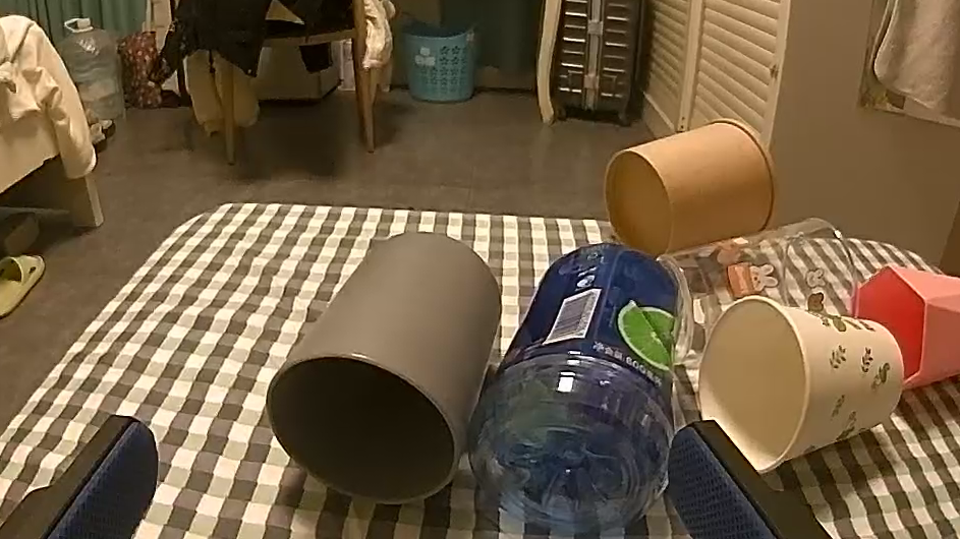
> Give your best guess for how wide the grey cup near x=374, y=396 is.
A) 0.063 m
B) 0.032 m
A)
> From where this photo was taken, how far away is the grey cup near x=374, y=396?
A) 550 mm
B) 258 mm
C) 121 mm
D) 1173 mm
B)
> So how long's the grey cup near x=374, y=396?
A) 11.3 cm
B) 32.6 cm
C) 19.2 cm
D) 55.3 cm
A)
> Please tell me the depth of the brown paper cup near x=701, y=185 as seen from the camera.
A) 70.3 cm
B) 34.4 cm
B)
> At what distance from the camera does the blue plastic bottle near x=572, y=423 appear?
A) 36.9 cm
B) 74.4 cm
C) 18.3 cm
C)
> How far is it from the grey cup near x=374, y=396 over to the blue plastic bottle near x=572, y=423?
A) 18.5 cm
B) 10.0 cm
B)
